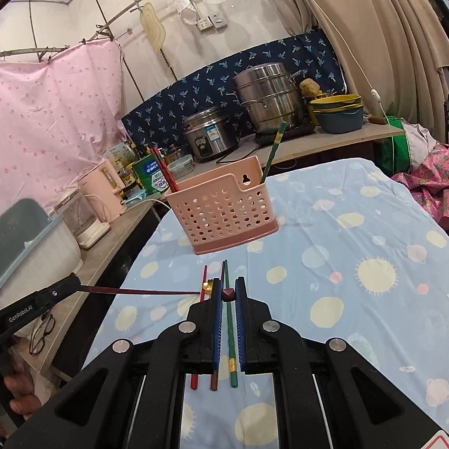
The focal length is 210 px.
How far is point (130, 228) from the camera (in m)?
0.662
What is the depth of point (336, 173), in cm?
52.2
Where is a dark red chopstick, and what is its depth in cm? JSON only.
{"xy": [194, 381], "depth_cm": 22.3}
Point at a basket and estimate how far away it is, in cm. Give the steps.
Pixel: (223, 208)
Edges: (180, 223), (267, 192)
Apparent size = √((267 - 180)² + (223 - 192)²) = 92 px
Physical size ≈ 17.7 cm
Depth = focal length · physical size / apparent size = 210 · 17.7 / 92 = 40.4 cm
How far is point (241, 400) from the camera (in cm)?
18.9
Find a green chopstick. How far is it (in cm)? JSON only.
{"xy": [267, 167], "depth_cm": 35.2}
